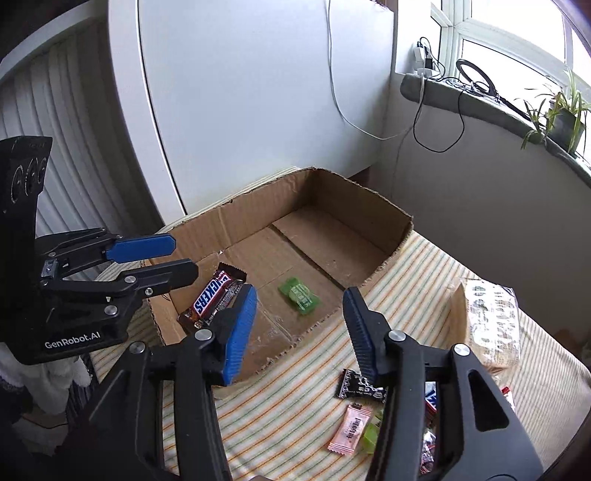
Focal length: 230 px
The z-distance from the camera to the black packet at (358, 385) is 17 cm.
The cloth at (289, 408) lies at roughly 16 cm from the camera.
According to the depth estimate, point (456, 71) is 74 cm from the camera.
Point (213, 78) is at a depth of 25 cm.
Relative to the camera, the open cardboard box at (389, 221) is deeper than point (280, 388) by 8 cm.
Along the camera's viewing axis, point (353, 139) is 56 cm out.
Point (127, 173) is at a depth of 34 cm.
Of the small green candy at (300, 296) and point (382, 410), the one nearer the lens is point (382, 410).
